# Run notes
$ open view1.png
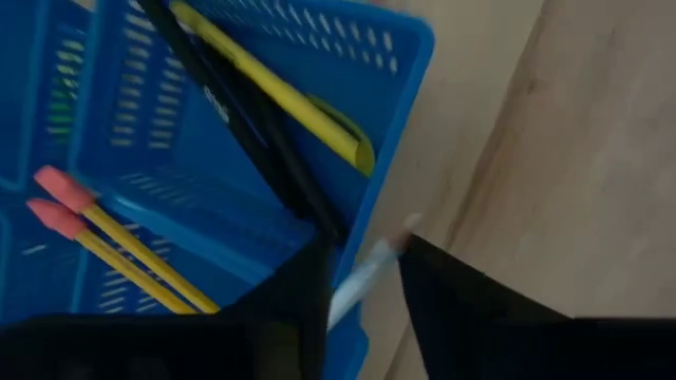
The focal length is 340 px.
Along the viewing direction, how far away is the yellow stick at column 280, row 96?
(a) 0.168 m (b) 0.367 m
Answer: a
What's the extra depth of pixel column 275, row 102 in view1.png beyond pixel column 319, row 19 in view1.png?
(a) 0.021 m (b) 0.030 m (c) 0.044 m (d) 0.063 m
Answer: c
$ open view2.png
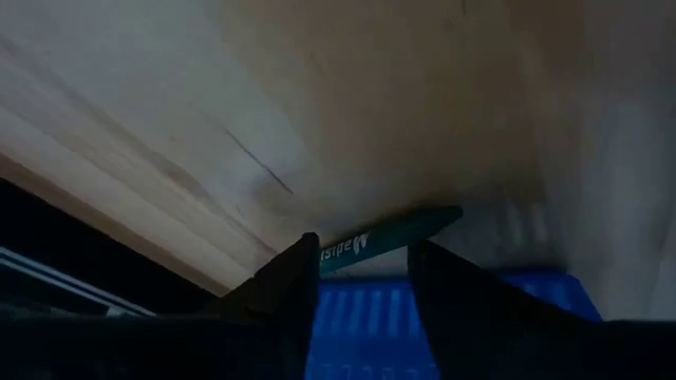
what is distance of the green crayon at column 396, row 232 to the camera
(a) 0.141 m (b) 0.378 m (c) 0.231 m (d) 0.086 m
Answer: d
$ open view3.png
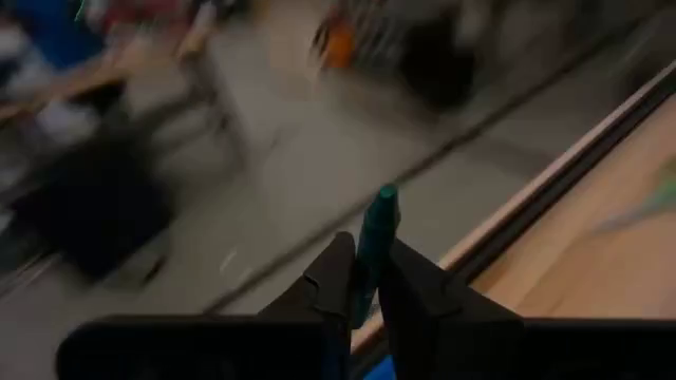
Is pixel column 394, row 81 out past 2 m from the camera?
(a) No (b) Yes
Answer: b
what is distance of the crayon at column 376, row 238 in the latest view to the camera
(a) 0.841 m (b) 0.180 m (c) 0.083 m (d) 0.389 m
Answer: c
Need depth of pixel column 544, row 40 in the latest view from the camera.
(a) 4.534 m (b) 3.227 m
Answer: b
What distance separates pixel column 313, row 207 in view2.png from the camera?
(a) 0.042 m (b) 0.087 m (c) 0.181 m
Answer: b
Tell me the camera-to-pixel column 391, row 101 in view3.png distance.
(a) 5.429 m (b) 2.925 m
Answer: b
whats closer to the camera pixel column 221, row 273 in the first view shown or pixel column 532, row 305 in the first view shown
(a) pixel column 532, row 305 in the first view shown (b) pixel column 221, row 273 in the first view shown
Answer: a
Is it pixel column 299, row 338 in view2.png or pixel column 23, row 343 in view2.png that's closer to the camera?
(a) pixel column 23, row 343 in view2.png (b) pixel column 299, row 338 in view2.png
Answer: a
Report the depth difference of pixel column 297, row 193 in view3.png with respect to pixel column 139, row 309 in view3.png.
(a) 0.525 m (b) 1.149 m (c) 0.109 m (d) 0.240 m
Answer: a
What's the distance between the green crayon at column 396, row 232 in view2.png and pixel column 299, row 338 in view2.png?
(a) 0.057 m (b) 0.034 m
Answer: b
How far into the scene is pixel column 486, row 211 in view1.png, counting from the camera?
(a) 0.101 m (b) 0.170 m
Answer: b
